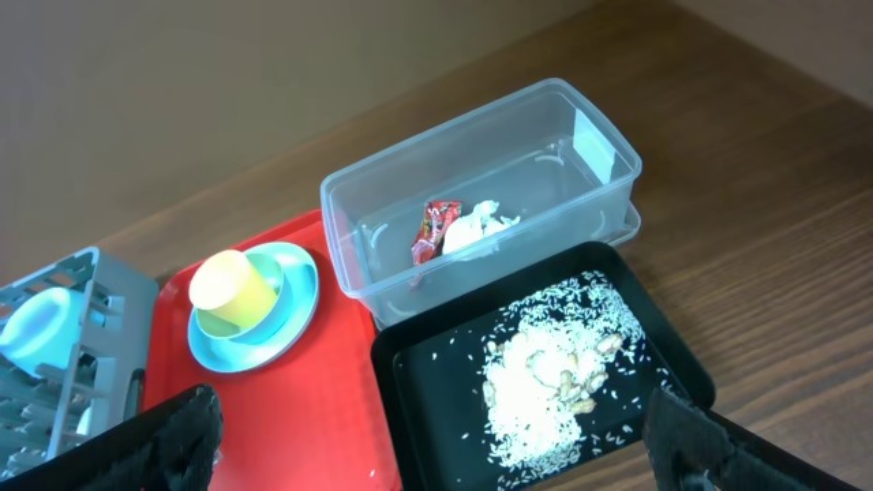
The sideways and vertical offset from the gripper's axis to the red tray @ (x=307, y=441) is 0.129 m to the left and 0.300 m down.
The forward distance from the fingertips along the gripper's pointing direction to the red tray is 0.253 m.
